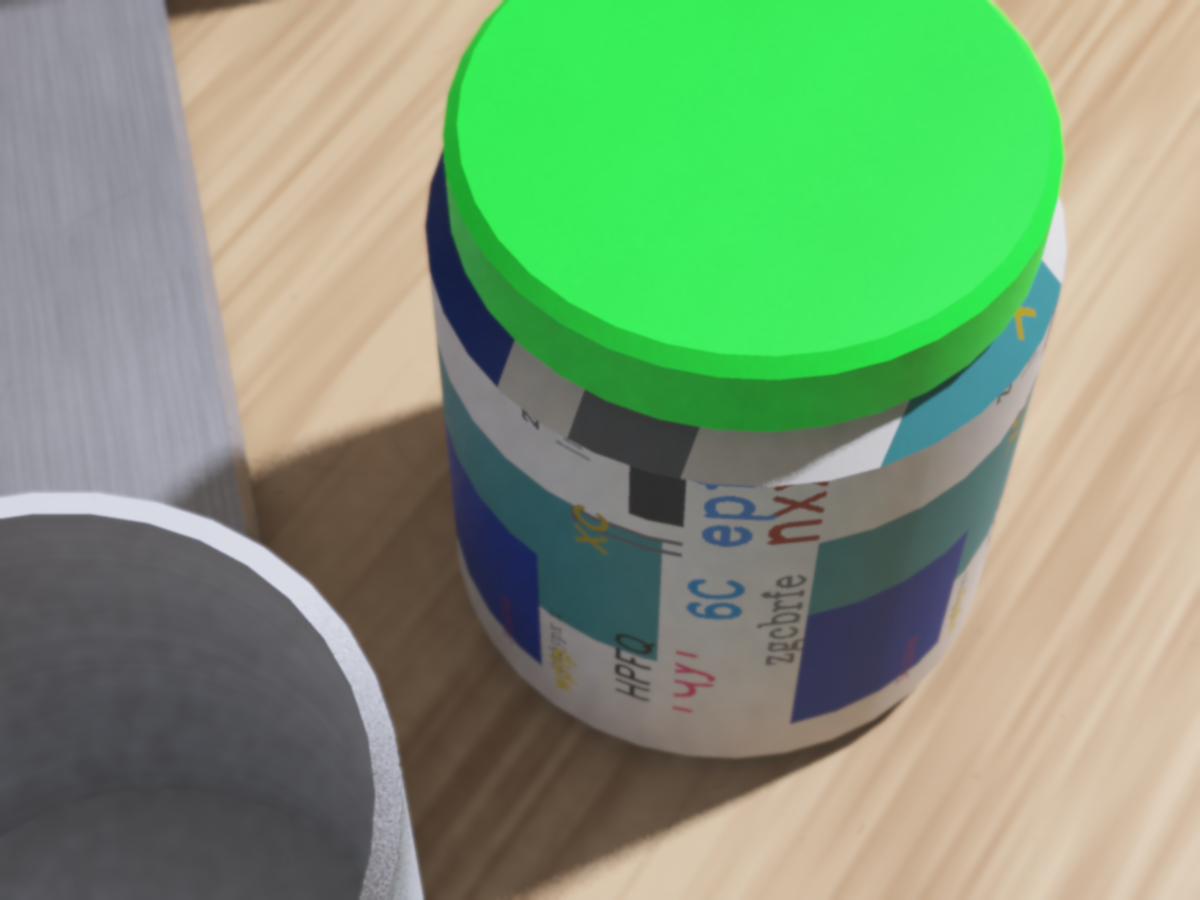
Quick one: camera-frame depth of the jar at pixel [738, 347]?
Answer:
25.9 cm
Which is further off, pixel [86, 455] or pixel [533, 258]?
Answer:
pixel [86, 455]
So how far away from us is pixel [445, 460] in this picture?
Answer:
37.3 cm
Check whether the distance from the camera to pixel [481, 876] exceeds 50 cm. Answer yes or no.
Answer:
no
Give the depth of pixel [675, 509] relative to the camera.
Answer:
27.9 cm
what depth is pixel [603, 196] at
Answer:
27.2 cm
